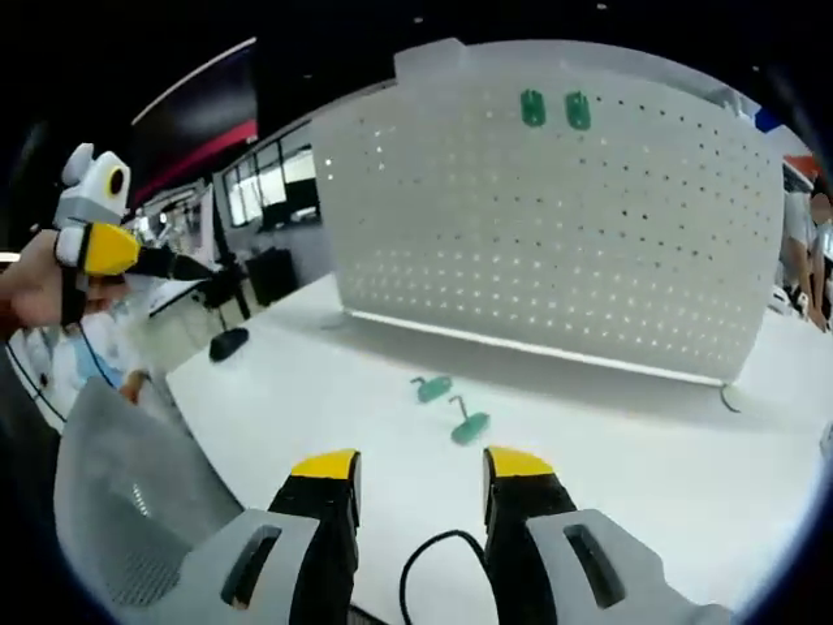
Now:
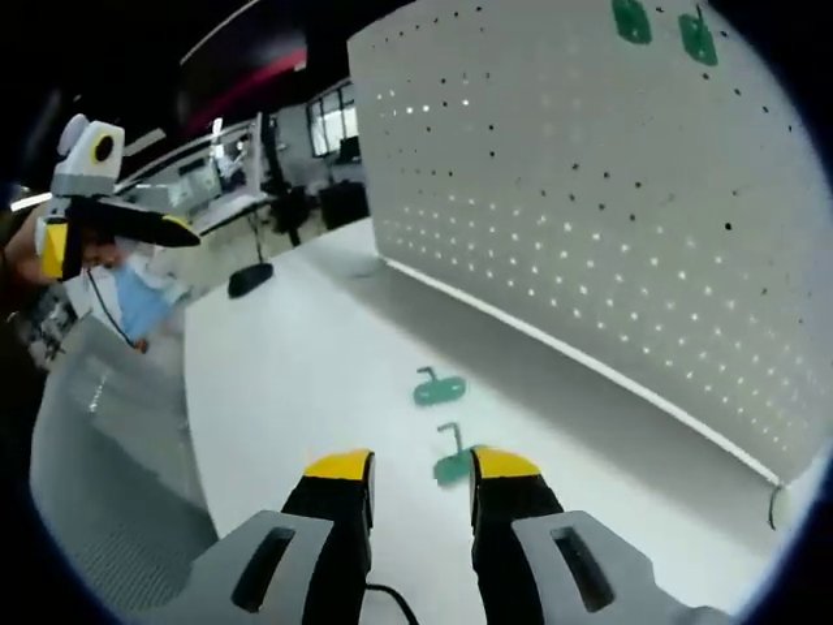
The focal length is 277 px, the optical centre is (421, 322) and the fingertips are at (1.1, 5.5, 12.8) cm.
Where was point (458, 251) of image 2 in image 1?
[417, 293]
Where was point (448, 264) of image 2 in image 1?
[409, 305]
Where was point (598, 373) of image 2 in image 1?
[569, 359]
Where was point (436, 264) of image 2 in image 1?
[400, 307]
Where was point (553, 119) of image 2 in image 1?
[481, 189]
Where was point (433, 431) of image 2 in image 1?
[441, 410]
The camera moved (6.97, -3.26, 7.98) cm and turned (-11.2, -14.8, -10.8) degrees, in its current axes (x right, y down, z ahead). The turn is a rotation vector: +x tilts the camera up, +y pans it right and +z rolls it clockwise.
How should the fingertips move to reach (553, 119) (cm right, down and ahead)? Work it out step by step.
In image 1: (481, 189)
Lens distortion: too large to triangulate
Depth by eye ≈ 14.8 cm
Right of the camera ≈ 10.0 cm
Down from the camera ≈ -15.3 cm
Offset = (right, down, depth) − fingertips = (10.0, -15.3, 14.8) − (1.1, 5.5, 12.8) = (8.9, -20.8, 2.0) cm
Is that point where the fingertips would close? no
